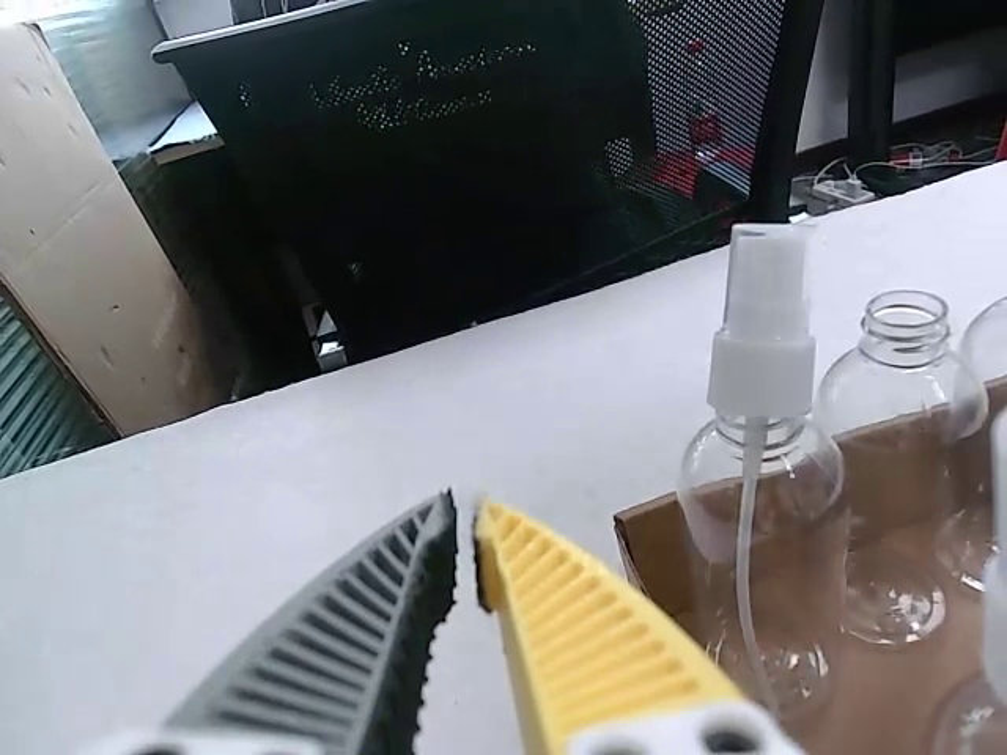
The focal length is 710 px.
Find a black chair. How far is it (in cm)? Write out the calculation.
Position in the image: (472, 158)
Edges: (257, 202), (771, 80)
Size in pixels = sqrt((771 - 257)**2 + (202 - 80)**2) = 528 px
Physical size ~ 44.2 cm
Distance from the camera = focal length * physical size / size in pixels = 710 * 44.2 / 528 = 59.4 cm
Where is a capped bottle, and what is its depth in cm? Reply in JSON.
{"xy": [759, 474], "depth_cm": 17.5}
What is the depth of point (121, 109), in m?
1.543
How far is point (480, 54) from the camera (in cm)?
53.2
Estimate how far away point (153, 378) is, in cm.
121.0
